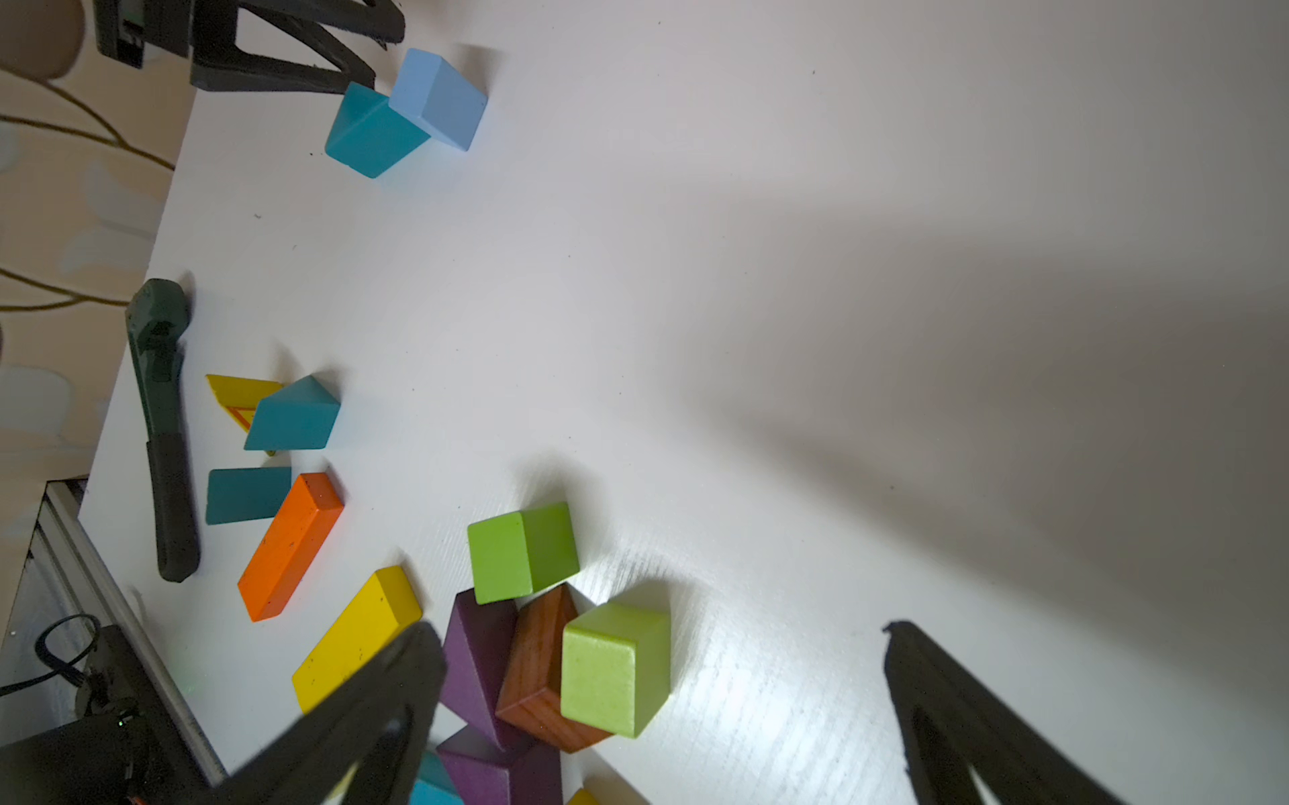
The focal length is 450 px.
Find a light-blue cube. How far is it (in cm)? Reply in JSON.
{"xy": [436, 98], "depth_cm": 22.0}
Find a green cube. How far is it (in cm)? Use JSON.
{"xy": [521, 543], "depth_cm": 17.1}
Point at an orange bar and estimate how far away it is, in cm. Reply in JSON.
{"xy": [311, 510], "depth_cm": 25.1}
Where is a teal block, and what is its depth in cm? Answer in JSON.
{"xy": [373, 135], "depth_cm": 24.7}
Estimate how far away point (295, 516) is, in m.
0.256
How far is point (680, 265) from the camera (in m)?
0.188
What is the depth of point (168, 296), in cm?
34.4
